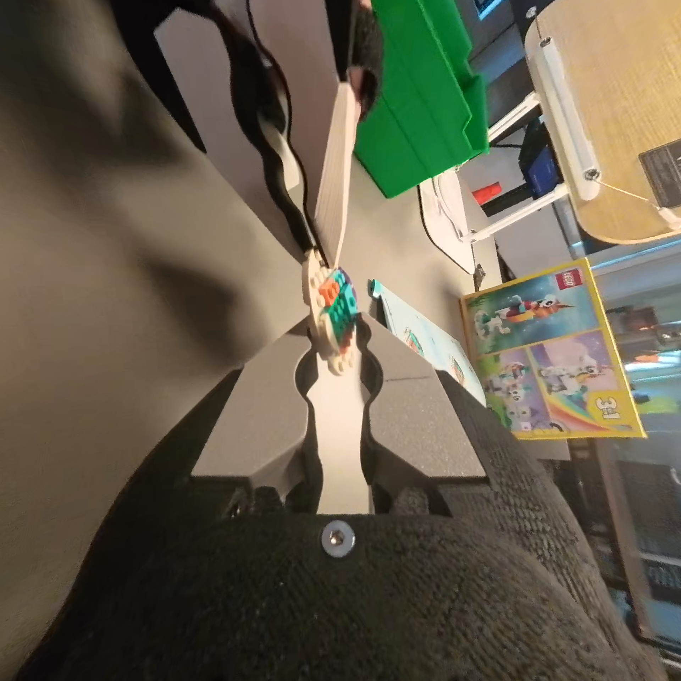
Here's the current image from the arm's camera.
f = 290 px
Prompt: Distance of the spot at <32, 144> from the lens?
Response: 111mm.

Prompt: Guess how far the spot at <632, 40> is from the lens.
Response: 319mm.

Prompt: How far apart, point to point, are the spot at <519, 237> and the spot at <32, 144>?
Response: 4384mm.

